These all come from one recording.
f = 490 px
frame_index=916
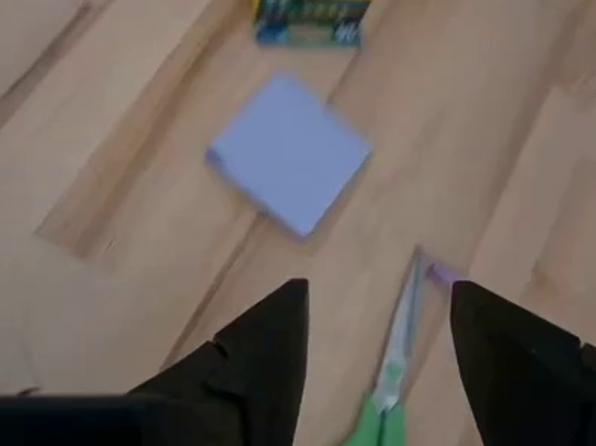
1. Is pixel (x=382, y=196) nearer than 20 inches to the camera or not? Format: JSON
{"value": true}
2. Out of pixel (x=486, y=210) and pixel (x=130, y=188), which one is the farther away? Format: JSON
{"value": "pixel (x=486, y=210)"}
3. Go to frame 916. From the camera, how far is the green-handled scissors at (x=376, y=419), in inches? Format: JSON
{"value_in": 11.4}
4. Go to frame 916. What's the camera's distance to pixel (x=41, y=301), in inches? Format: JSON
{"value_in": 10.4}
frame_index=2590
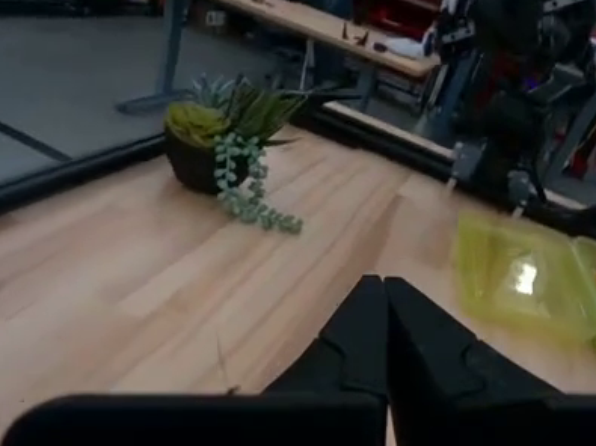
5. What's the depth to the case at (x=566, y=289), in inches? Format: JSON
{"value_in": 21.3}
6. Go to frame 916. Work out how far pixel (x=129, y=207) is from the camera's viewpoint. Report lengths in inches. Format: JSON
{"value_in": 11.1}
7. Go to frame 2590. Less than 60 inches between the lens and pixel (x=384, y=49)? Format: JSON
{"value": false}
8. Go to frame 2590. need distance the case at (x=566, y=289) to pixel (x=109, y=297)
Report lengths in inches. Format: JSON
{"value_in": 18.9}
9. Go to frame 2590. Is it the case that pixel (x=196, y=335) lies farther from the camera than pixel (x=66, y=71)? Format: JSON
{"value": false}
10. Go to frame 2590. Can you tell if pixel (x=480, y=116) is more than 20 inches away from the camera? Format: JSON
{"value": true}
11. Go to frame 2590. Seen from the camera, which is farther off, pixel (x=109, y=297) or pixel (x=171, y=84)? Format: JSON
{"value": "pixel (x=171, y=84)"}
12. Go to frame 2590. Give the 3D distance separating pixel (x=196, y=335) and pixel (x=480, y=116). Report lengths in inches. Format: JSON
{"value_in": 21.7}
